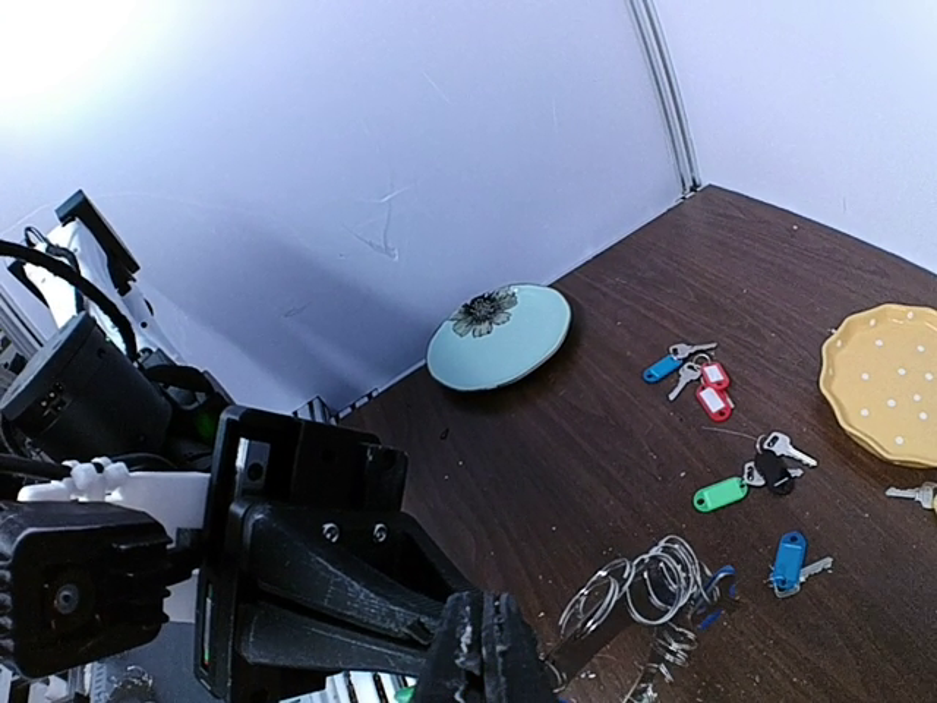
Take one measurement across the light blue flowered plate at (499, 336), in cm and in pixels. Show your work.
Real size ≈ 19.6 cm
Edge pixels: (427, 361), (570, 314)
Apparent size = √((570 - 427)² + (361 - 314)²) = 151 px
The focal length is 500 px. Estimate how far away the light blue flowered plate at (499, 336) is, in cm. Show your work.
Depth = focal length · real size / apparent size = 500 · 19.6 / 151 = 64.9 cm
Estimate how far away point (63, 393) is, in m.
0.135
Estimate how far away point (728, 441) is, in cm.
41.1
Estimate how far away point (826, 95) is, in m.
0.442
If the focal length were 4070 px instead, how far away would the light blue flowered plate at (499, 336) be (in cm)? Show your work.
Depth = focal length · real size / apparent size = 4070 · 19.6 / 151 = 528.3 cm
